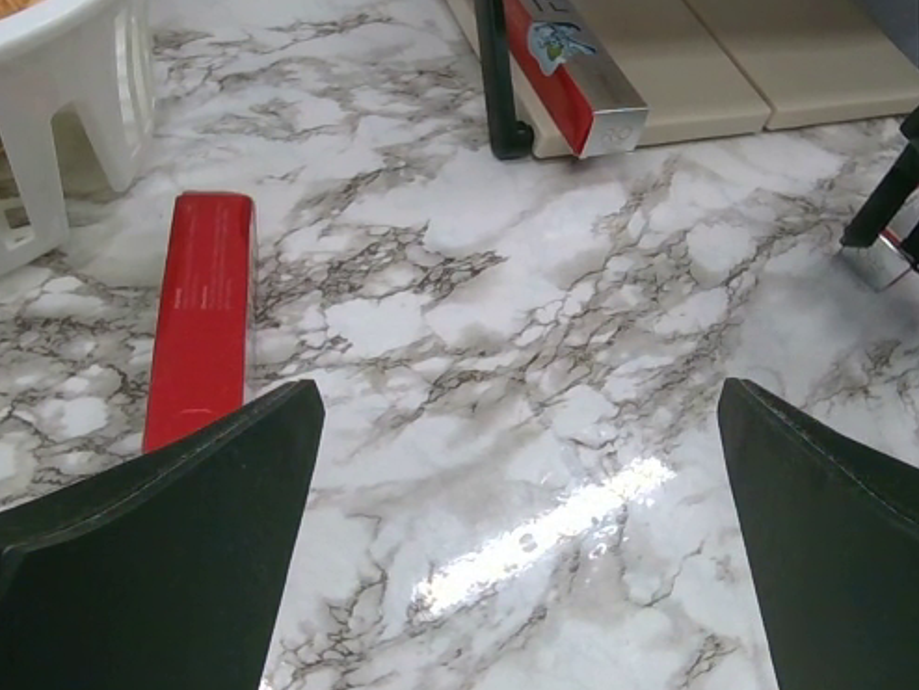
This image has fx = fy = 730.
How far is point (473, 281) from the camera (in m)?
0.47
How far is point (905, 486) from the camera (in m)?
0.09
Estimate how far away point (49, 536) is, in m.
0.07
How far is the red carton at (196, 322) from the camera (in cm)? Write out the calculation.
Actual size ~ 4.1 cm
Edge pixels: (159, 318), (248, 329)
Size in the image = sqrt((248 - 159)**2 + (329 - 318)**2) = 90 px
Depth = focal length * actual size / size in the image = 730 * 4.1 / 90 = 33.3 cm
